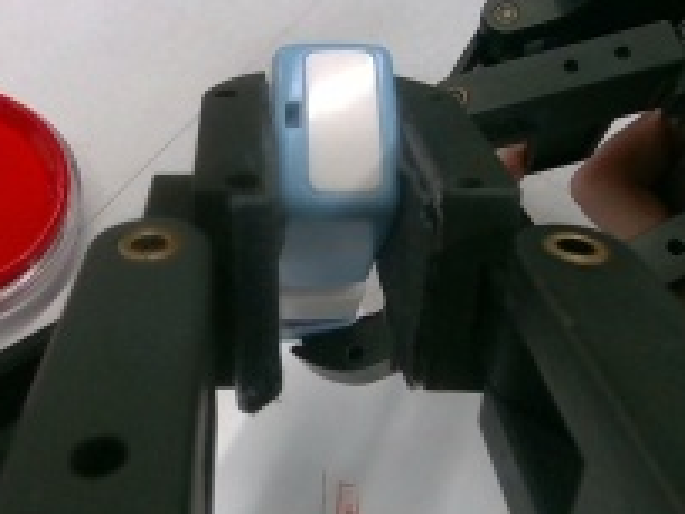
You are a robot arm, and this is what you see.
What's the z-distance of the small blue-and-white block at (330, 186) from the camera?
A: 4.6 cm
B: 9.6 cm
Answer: B
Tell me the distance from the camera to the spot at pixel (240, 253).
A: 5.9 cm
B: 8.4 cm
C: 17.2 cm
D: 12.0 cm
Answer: B
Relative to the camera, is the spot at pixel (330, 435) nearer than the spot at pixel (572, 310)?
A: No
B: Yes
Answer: A
